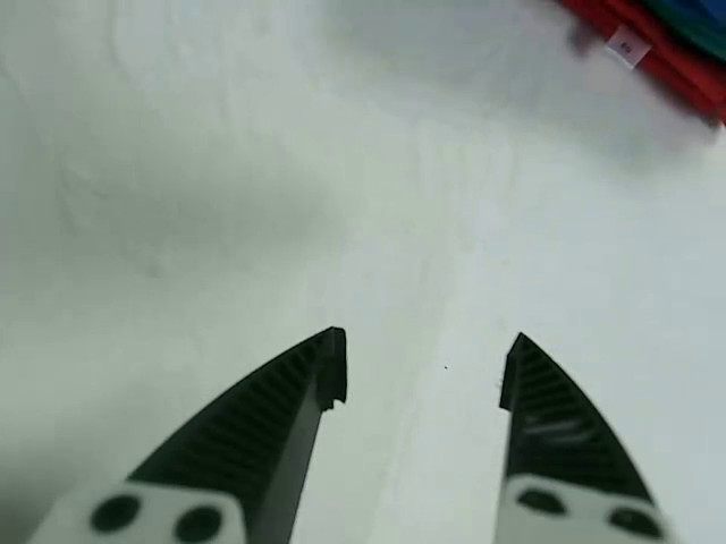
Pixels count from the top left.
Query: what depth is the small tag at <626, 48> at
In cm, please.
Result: 19.4
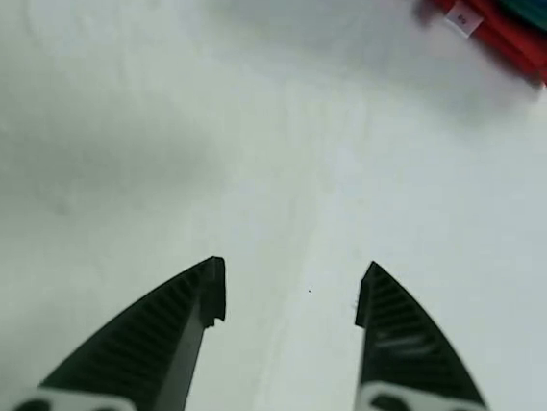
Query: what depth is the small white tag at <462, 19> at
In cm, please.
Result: 19.4
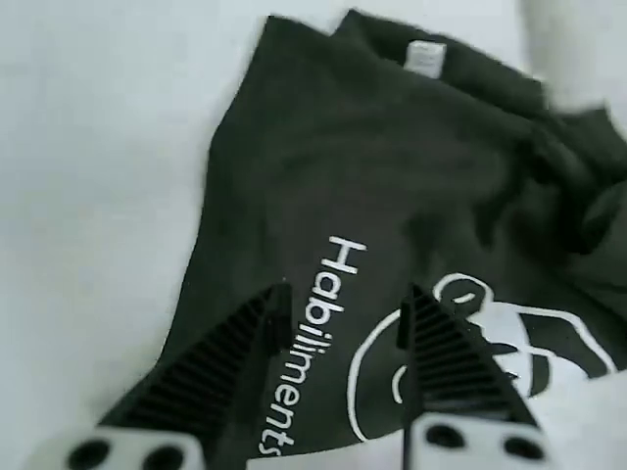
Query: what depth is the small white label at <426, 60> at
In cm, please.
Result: 22.0
